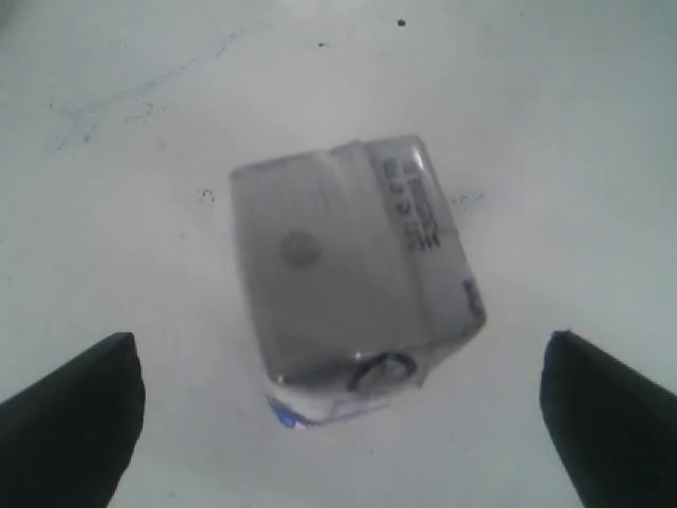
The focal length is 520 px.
What's the distance to the surface at (549, 107) from the camera position? -> 241mm
Guess how far the surface at (645, 305) is from the lens. -> 202mm
Tell me which of the surface at (209, 241) and the surface at (240, 40) is more distant from the lens. -> the surface at (240, 40)
